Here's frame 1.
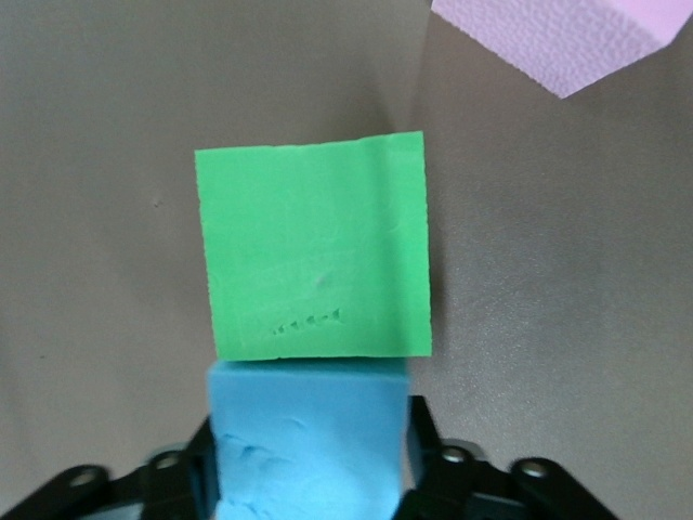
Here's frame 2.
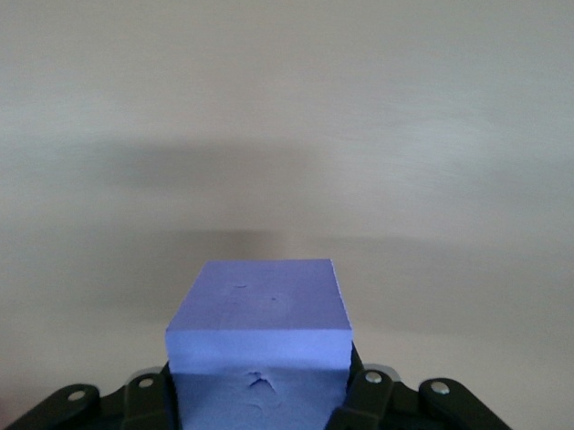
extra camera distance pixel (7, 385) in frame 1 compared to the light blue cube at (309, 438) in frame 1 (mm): 74
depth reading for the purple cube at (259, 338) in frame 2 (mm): 112
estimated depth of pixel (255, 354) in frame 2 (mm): 113
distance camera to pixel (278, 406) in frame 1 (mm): 118
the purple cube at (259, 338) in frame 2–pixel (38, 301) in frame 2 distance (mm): 235
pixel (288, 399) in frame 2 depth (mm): 116
